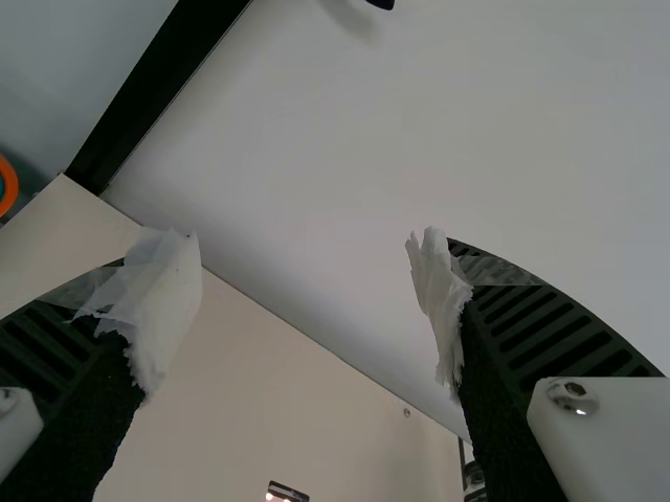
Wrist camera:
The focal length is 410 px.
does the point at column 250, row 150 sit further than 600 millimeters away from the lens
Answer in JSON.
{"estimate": false}
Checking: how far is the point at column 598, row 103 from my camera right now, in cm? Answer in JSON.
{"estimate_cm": 38.3}
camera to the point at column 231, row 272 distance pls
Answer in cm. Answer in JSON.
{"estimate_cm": 58.6}
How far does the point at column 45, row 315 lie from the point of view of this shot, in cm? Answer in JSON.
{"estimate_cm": 8.8}
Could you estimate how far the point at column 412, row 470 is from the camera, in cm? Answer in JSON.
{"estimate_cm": 63.5}
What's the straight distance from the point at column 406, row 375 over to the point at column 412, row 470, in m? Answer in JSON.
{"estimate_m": 0.145}
